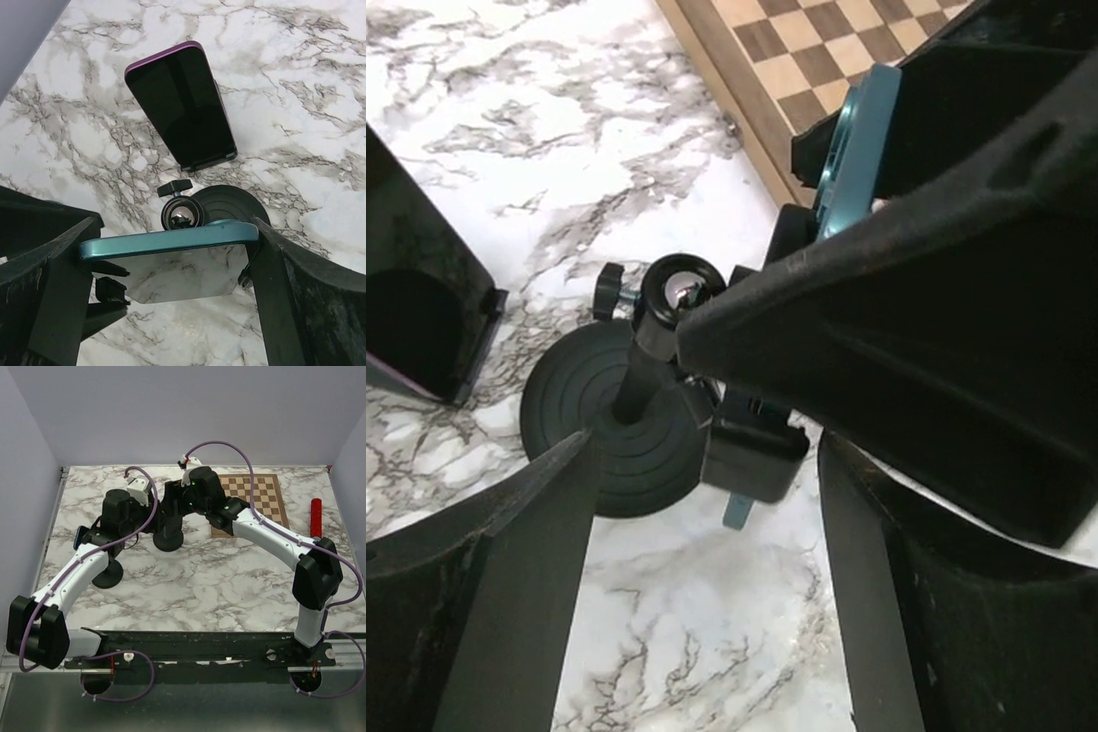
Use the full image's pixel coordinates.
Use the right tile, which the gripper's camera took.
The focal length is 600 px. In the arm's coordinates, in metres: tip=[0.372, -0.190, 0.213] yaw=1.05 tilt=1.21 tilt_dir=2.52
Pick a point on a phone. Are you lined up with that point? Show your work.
Phone: pixel (859, 145)
Where the gripper would land, going straight down: (706, 449)
Offset right in the picture ~ 0.018 m
Offset up in the picture ~ 0.049 m
Picture right, in the arm's axes = (cos(yaw), sin(yaw)) = (cos(1.05), sin(1.05)) = (0.498, 0.867)
Picture up, in the arm's axes = (-sin(yaw), cos(yaw)) = (-0.867, 0.498)
Move = offset right * picture right + offset up * picture up = 0.018 * (0.498, 0.867) + 0.049 * (-0.867, 0.498) = (-0.034, 0.040) m
Goal = tip + move = (0.372, -0.190) + (-0.034, 0.040) = (0.338, -0.150) m
Distance to move = sqrt((-0.034)**2 + 0.040**2) = 0.052 m
Lined up (within 0.02 m)? 0.052 >= 0.02, so no
